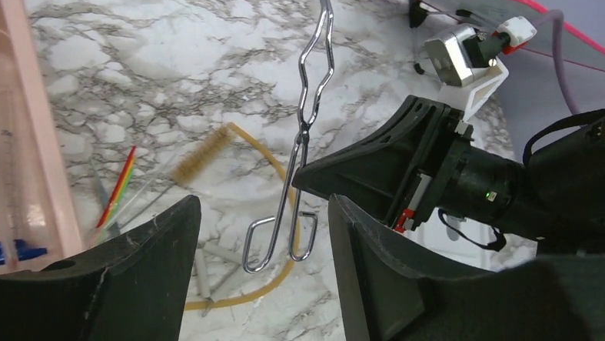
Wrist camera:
<question>What's the camera's distance to the tan bristle brush located at 194,163 in centimeters? Digits only.</question>
<answer>40.6</answer>
<question>From the jaws, how far left or right is the tan bristle brush located at 194,163 in centimeters? Digits only. Count right as positive.</question>
<answer>-9.9</answer>
